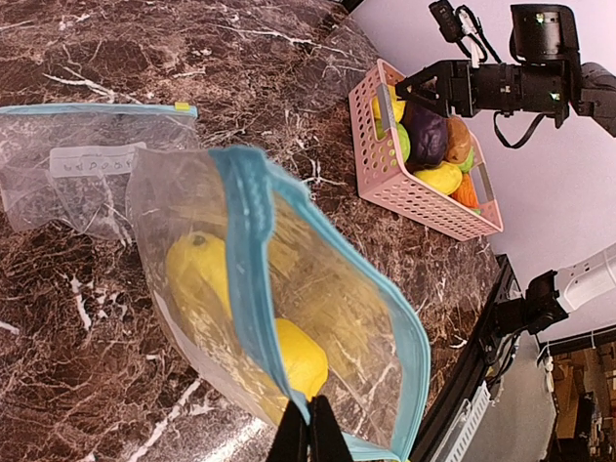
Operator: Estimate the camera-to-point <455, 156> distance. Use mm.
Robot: 496 mm.
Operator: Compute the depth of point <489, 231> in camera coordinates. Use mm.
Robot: 516 mm.
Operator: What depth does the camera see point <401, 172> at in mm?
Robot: 363 mm.
